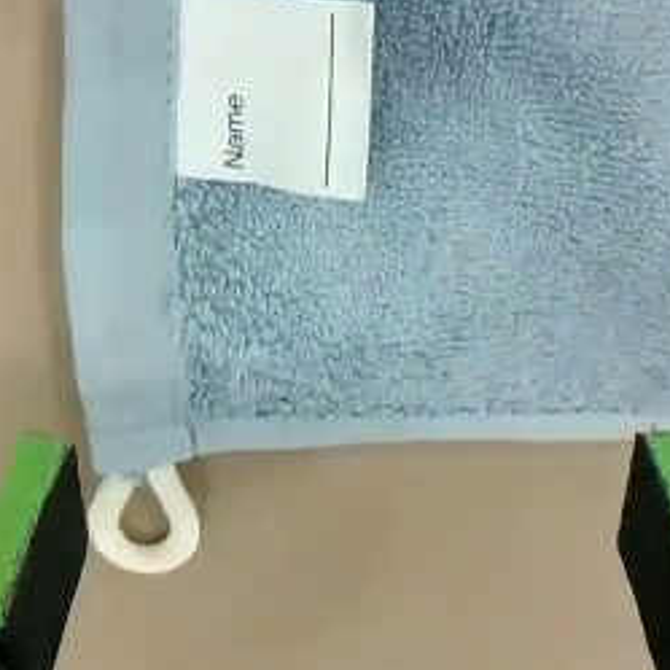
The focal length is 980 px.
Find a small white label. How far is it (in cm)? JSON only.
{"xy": [273, 106], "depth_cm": 15.8}
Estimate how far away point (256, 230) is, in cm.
16.6
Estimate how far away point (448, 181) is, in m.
0.17
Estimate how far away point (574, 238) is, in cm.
17.3
